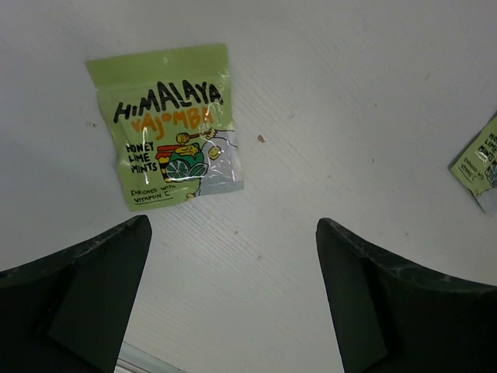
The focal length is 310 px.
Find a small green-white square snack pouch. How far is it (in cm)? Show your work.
Location: (165, 100)
Opposite edges: (155, 51), (178, 202)
Apparent size = √((178 − 155)² + (202 − 51)²) = 153 px
Physical size ≈ 10.6 cm
Depth = focal length × physical size ÷ apparent size = 310 × 10.6 ÷ 153 = 21.5 cm
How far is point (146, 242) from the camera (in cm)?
14.7
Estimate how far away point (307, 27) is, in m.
0.220
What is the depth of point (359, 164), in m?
0.266
